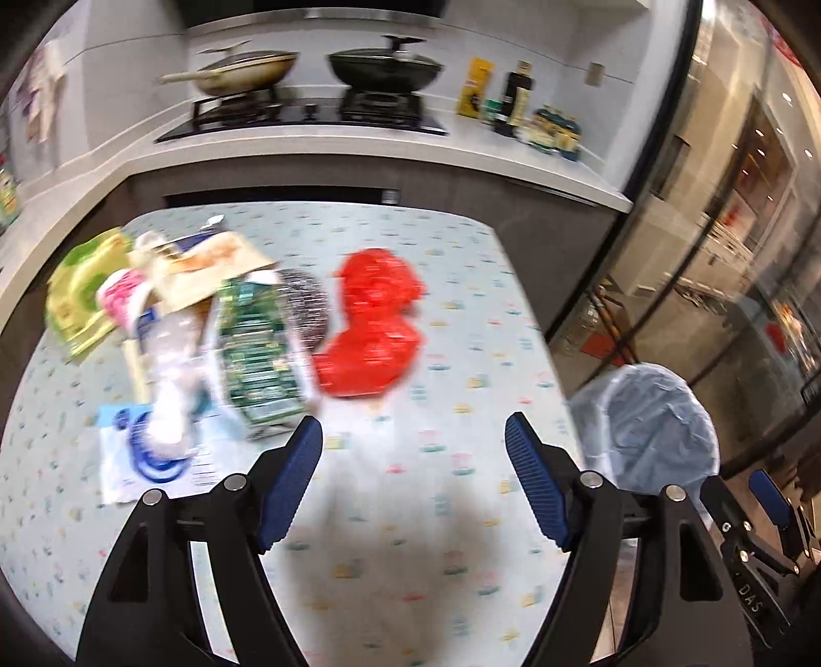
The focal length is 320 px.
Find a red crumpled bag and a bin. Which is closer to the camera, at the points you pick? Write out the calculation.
Red crumpled bag: pixel (375, 324), depth ≈ 24.2 cm
Bin: pixel (652, 426), depth ≈ 36.1 cm
Comparison: 24.2 < 36.1
Answer: red crumpled bag
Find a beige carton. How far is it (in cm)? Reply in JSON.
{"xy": [206, 272], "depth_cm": 20.9}
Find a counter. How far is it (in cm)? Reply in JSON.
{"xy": [359, 149], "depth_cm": 56.2}
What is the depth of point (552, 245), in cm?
82.1
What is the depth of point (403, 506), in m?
0.20
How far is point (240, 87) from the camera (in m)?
0.54
